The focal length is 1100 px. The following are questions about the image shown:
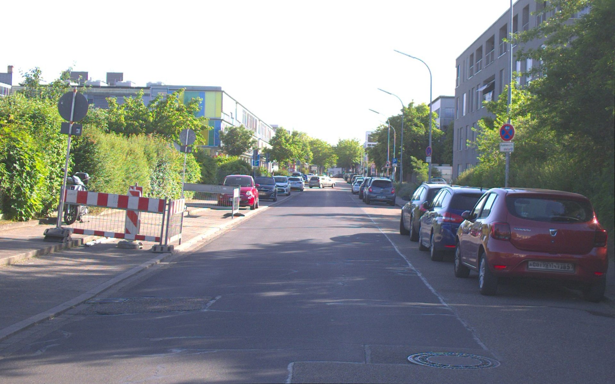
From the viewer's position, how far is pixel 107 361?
9.36m

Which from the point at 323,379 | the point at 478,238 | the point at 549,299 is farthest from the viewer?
the point at 478,238

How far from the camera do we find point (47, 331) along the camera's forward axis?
37.0 ft

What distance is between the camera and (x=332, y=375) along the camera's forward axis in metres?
8.61

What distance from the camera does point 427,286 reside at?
16193 mm

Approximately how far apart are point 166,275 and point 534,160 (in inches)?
883

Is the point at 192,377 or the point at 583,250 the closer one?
the point at 192,377

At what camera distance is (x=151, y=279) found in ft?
55.3

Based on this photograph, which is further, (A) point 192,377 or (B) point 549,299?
(B) point 549,299

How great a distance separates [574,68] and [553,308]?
1049cm

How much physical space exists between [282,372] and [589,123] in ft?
51.9

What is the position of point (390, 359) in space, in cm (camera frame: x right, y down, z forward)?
(73, 146, 942)

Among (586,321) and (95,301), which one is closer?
(586,321)

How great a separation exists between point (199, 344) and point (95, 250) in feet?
38.3

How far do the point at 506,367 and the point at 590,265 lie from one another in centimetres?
584

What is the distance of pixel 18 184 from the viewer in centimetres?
2438

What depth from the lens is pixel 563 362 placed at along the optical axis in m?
9.75

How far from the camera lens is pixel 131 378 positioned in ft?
27.8

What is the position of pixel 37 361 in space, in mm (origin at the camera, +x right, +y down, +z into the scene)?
(-2301, 1478, 9427)

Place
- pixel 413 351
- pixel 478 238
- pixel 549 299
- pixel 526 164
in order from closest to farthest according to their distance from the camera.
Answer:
pixel 413 351 → pixel 549 299 → pixel 478 238 → pixel 526 164

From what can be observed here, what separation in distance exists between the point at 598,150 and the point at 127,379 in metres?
18.6

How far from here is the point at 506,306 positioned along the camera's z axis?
14.3m

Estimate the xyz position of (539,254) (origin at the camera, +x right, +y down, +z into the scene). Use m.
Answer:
(3.14, 0.88, 14.72)
